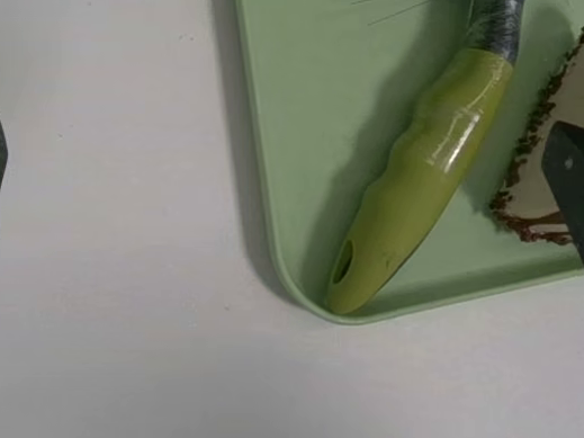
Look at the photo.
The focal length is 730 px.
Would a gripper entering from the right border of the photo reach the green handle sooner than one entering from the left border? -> yes
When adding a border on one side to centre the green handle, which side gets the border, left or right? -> right
